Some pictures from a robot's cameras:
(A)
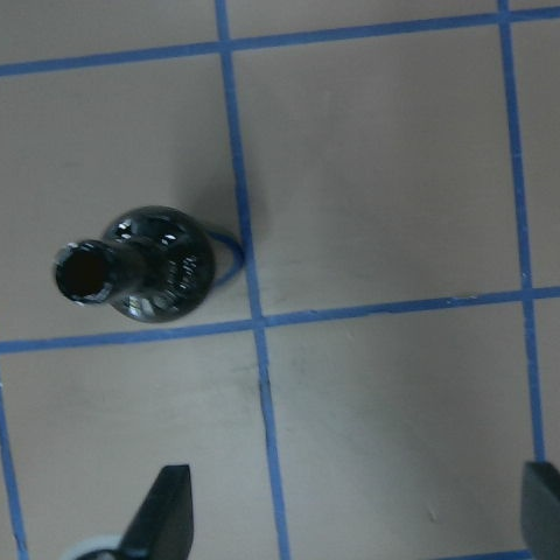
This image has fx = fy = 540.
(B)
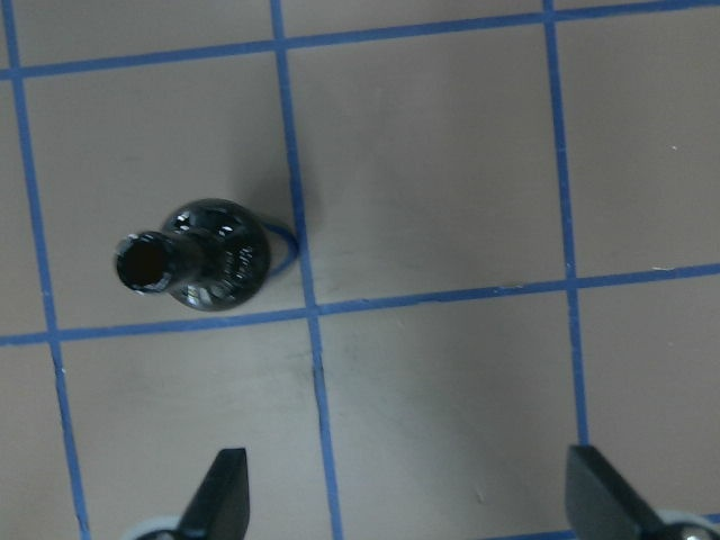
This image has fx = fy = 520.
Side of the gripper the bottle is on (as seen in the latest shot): left
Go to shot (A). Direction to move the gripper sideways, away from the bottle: right.
